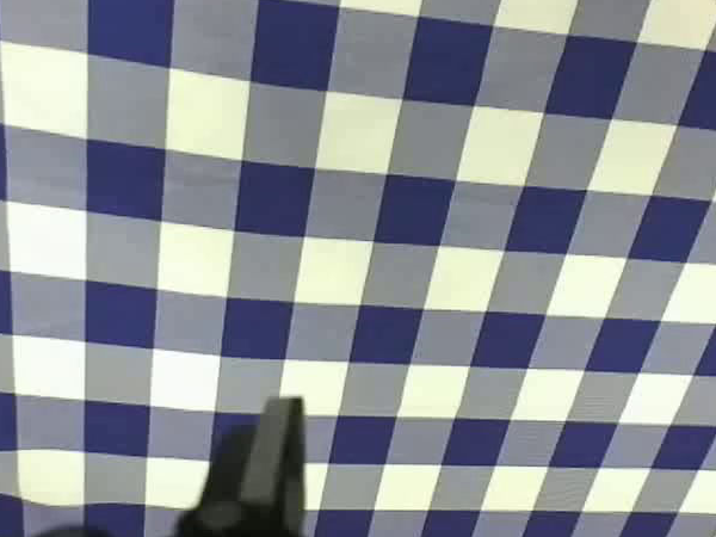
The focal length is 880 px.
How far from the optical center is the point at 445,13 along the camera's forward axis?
1.485 feet

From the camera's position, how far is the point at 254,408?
1.847ft

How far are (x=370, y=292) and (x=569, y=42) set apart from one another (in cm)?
18.0

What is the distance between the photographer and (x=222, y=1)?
17.20 inches

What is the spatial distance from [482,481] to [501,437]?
0.042 m

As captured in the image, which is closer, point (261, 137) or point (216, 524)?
point (216, 524)

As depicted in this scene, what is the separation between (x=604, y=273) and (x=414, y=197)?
5.38 inches

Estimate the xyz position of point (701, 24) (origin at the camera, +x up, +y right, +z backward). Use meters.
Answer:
(0.129, 0.182, -0.472)

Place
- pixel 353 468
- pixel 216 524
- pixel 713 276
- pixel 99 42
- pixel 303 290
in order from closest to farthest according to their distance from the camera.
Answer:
pixel 216 524, pixel 99 42, pixel 303 290, pixel 713 276, pixel 353 468

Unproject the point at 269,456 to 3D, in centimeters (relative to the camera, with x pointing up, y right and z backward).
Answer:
(-2.9, -1.4, -13.3)

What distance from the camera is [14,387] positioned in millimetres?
532

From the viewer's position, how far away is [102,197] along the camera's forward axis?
1.569 ft

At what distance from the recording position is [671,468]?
64.5 cm

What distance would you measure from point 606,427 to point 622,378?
4.3 centimetres

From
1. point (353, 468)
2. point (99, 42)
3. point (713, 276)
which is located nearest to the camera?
point (99, 42)

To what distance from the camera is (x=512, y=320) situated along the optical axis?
555 mm

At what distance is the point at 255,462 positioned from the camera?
132 mm

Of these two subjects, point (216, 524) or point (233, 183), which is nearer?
point (216, 524)

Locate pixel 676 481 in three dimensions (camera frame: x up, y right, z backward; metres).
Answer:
(-0.163, 0.243, -0.653)

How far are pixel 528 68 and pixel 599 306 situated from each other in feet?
0.555

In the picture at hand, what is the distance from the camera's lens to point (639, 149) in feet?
1.659

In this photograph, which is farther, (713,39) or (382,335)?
(382,335)

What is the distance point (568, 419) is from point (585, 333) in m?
0.073
